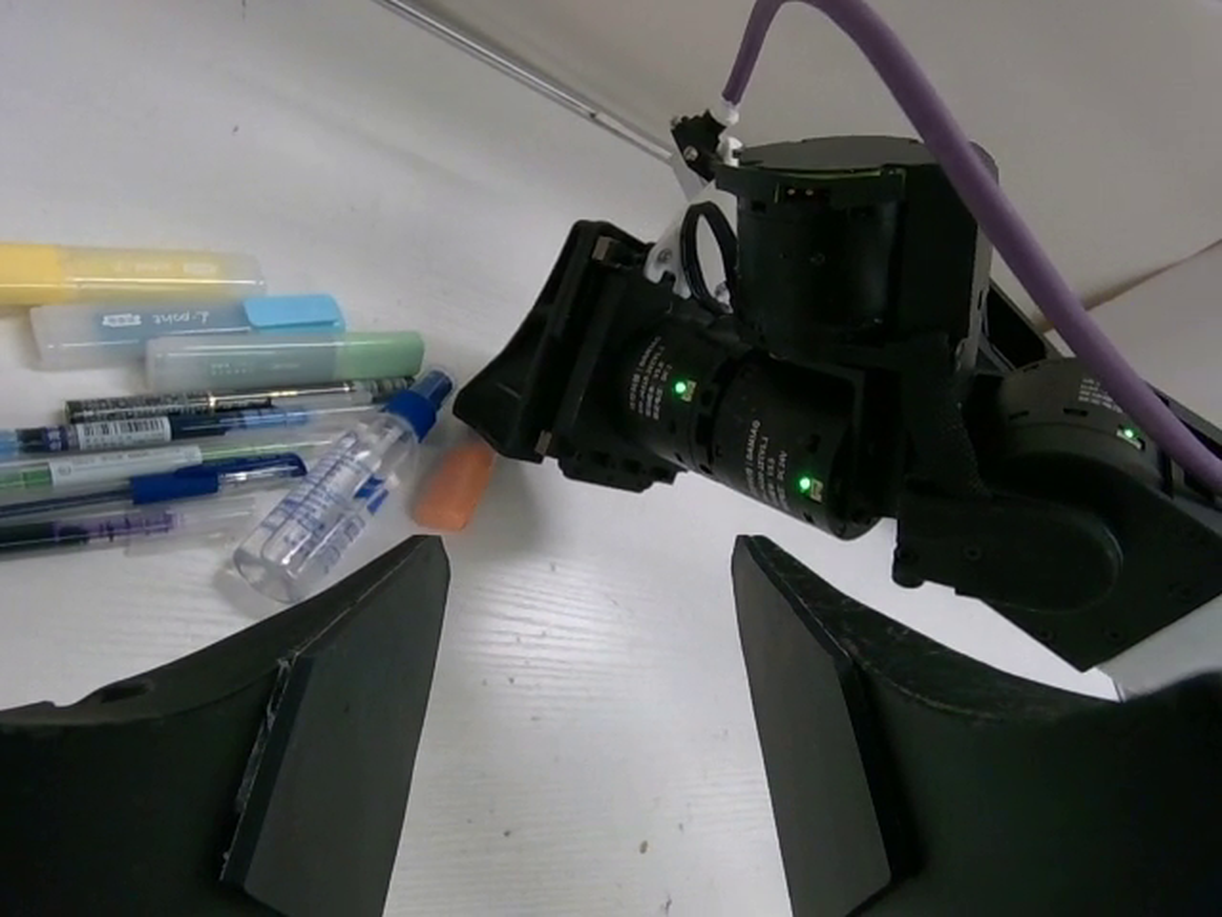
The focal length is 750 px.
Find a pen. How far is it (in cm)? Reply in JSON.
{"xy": [354, 392], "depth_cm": 34.0}
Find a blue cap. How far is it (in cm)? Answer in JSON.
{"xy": [417, 405], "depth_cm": 33.9}
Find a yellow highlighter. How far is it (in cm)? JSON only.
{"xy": [41, 276], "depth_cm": 27.3}
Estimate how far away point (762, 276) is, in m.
0.213
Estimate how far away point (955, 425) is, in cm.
20.1
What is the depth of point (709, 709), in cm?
39.6
